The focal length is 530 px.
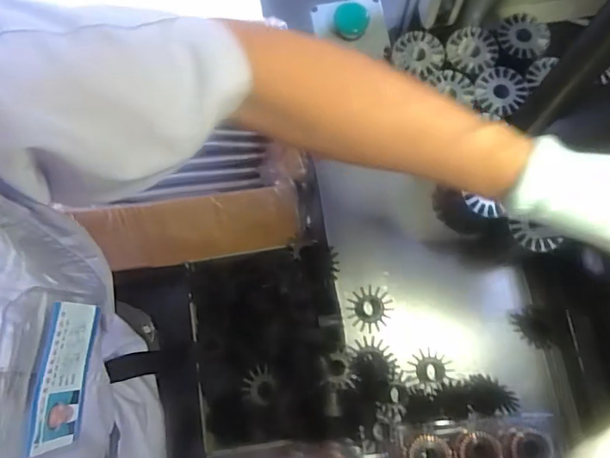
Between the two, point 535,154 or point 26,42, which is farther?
point 535,154

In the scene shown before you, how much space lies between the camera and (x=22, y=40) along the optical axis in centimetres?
25.0

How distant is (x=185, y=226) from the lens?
611 mm

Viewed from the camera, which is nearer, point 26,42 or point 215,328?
point 26,42

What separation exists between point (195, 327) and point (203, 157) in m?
0.235

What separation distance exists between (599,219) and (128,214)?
470 mm

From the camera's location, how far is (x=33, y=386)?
0.303 m

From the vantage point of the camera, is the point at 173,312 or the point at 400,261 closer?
the point at 400,261

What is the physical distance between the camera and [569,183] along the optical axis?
0.289 metres

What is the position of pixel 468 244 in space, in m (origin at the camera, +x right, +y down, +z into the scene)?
(0.179, 0.016, 0.580)

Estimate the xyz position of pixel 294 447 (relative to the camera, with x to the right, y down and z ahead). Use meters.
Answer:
(-0.011, 0.226, 0.549)

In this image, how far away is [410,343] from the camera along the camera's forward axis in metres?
0.559

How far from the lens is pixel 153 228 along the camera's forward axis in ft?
1.991

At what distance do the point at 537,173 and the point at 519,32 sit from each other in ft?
1.072

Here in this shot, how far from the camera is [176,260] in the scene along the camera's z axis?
24.83 inches

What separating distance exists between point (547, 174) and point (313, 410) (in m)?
0.331

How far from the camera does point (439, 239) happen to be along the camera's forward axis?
0.584 m

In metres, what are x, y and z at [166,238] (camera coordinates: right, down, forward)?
(-0.161, 0.012, 0.617)

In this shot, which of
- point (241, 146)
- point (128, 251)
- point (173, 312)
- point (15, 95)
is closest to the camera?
point (15, 95)

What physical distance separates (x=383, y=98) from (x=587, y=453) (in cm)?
23.9

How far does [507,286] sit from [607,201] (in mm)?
304

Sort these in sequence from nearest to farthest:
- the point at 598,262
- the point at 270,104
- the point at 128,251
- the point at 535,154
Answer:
the point at 535,154 → the point at 270,104 → the point at 598,262 → the point at 128,251

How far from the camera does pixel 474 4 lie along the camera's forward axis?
525 mm
